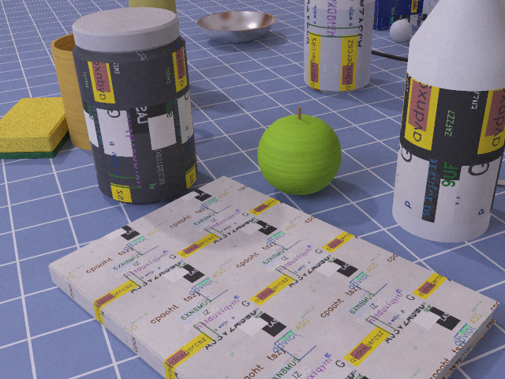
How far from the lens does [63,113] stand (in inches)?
22.42

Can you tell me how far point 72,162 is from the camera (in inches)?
20.84

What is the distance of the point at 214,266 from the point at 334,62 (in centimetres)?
34.6

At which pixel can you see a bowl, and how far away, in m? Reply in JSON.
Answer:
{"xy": [237, 24], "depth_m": 0.898}

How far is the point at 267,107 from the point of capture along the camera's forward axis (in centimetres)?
62.6

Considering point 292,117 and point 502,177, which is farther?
point 502,177

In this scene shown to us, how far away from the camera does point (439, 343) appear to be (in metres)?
0.30

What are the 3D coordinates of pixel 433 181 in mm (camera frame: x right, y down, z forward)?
(121, -6, 382)

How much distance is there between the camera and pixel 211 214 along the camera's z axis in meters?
0.42

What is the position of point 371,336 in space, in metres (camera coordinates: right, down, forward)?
(0.064, 0.079, 0.306)

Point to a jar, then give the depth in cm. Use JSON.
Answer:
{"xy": [136, 103], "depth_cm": 41.0}

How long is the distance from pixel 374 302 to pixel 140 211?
20.6 centimetres

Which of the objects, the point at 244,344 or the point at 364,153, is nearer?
the point at 244,344

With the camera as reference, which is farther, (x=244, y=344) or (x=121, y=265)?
(x=121, y=265)

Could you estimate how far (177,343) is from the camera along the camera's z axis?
1.009 feet

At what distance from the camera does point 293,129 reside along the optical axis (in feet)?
1.42

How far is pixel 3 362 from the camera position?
31.9cm

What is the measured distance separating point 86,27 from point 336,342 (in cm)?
27.2

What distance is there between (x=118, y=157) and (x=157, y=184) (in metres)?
0.04
